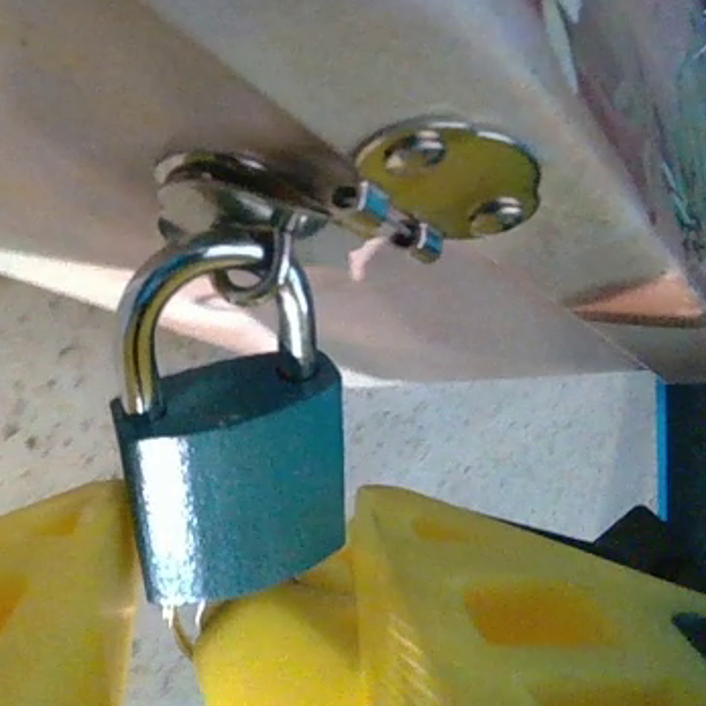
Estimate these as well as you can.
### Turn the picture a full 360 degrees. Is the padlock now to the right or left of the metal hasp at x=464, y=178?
Left.

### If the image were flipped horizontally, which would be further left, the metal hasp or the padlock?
The metal hasp.

